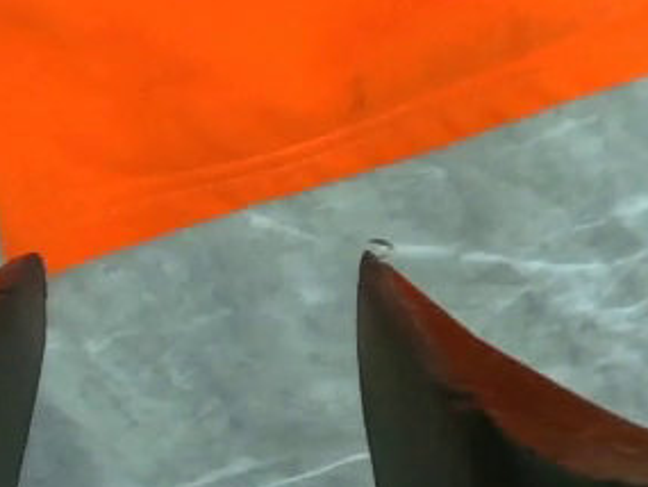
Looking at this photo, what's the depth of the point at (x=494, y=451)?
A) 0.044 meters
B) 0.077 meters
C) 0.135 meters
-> B)
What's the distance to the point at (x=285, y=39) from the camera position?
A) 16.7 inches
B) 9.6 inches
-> B)
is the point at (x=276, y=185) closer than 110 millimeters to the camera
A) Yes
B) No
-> B)
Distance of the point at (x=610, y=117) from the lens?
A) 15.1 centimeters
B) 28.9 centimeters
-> B)
